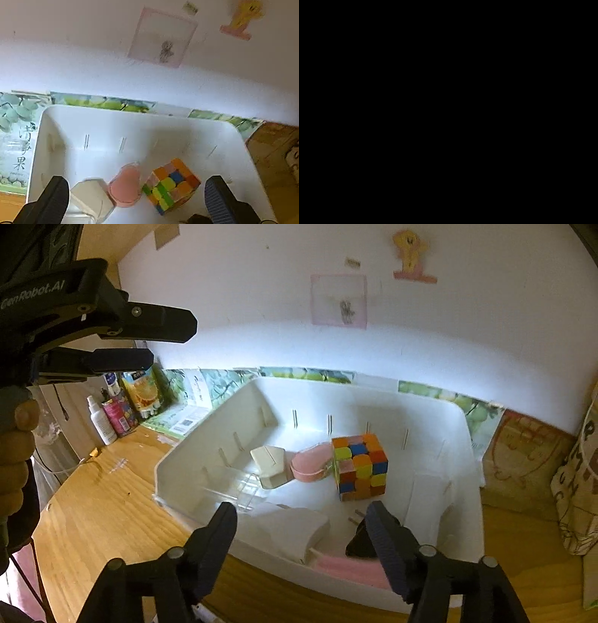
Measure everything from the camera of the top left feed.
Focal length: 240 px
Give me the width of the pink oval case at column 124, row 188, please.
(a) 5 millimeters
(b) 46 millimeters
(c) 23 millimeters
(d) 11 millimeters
(b)
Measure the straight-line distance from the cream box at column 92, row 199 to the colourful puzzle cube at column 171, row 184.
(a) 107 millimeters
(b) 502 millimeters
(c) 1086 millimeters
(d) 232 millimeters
(a)
